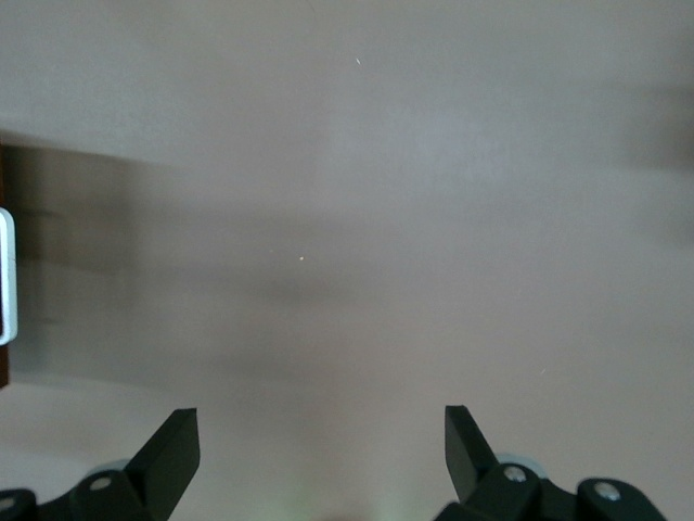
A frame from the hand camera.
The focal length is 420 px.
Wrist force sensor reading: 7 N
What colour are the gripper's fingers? The gripper's fingers are black.
Figure out whether the spot at pixel column 4, row 278 or the spot at column 547, row 287 is nearer the camera. The spot at pixel column 4, row 278 is the nearer one.
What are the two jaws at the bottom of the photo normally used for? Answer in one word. Gripping
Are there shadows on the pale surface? Yes, there are shadows on the pale surface.
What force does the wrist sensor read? The wrist force sensor reads 7 N.
Find the distance between the spot at column 515, row 270 and the camera. 58.6 centimetres from the camera.
